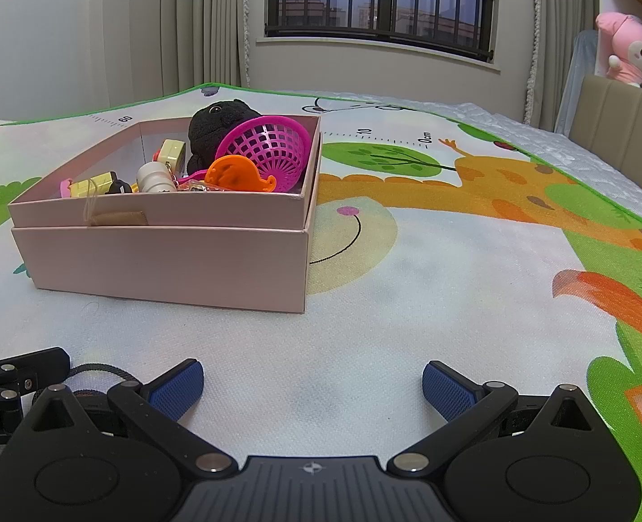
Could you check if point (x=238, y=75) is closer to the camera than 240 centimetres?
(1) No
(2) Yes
(2)
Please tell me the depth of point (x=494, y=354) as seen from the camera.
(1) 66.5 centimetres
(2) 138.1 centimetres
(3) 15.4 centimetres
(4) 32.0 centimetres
(3)
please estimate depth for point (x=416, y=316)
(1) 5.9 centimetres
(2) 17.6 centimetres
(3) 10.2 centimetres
(2)
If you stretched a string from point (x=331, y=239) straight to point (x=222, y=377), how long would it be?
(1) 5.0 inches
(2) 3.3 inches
(1)
